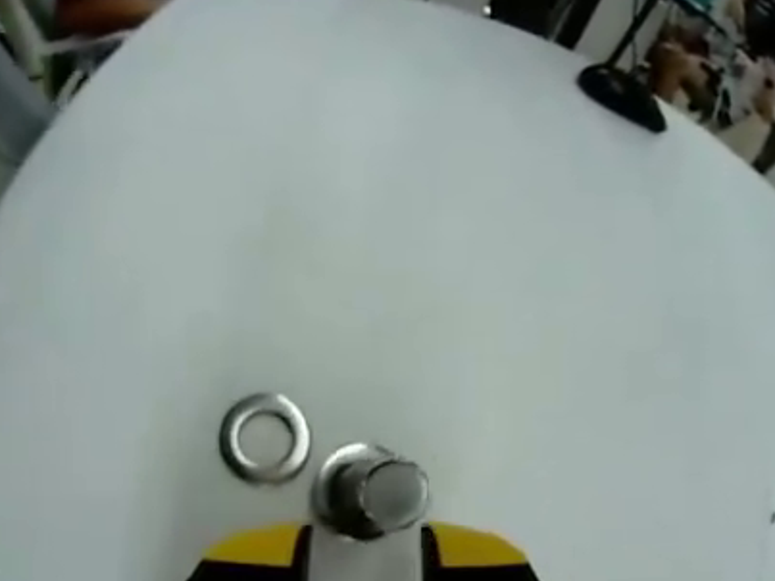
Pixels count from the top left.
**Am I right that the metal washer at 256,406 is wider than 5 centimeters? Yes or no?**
No.

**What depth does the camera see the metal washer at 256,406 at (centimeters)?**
15.8 centimeters.

